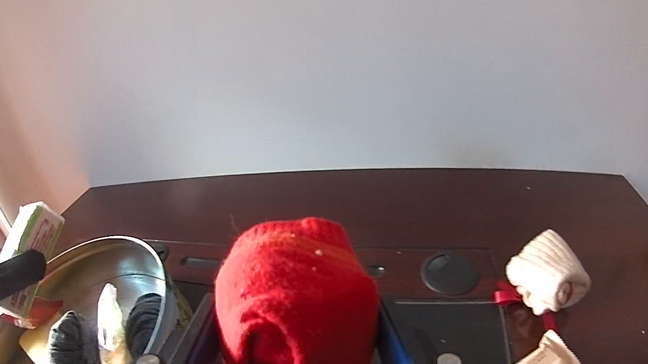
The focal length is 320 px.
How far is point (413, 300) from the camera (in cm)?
26.8
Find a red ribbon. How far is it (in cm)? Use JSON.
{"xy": [506, 294], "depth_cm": 23.9}
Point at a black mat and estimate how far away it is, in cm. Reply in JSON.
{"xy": [451, 322], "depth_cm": 23.9}
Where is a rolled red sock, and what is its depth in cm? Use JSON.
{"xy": [295, 317], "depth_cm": 7.9}
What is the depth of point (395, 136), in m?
0.44
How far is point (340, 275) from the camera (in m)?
0.09
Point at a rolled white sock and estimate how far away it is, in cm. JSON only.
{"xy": [550, 278], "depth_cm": 19.0}
